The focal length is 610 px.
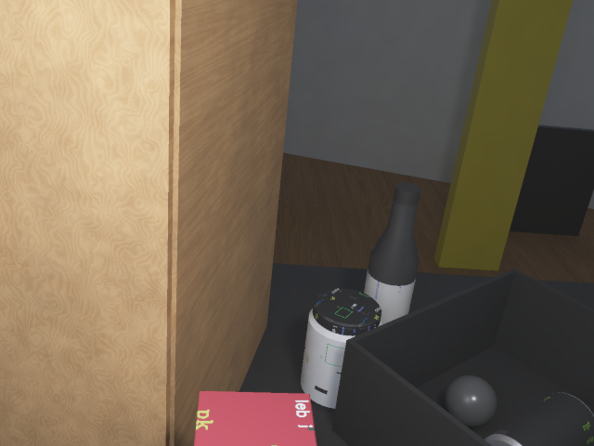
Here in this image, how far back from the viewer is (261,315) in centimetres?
76.8

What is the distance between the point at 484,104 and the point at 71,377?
2053mm

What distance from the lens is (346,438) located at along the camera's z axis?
64.6cm

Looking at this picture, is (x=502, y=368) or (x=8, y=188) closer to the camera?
(x=8, y=188)

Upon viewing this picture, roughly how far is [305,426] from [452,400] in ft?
1.144

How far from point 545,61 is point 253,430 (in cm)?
215.1

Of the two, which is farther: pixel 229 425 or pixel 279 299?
pixel 279 299

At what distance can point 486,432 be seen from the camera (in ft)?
2.232

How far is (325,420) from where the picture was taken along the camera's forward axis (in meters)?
0.676

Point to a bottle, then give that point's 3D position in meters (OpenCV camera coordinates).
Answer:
(395, 256), at (0.117, 0.040, 0.720)

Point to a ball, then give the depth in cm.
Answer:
[471, 400], 65.6 cm

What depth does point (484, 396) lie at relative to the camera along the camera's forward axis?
659 millimetres

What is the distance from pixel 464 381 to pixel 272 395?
1.154ft

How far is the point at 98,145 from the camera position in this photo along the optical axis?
0.368 metres

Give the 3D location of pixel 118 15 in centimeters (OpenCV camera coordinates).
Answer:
(-9.8, -11.4, 33.4)

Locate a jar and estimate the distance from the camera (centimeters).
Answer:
(329, 338), 65.1 centimeters

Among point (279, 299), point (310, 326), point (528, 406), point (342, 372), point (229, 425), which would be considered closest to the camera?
point (229, 425)

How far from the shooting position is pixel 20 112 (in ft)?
1.213

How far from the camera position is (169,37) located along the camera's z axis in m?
0.333

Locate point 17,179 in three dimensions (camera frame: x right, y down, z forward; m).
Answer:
(-0.180, -0.028, 0.390)
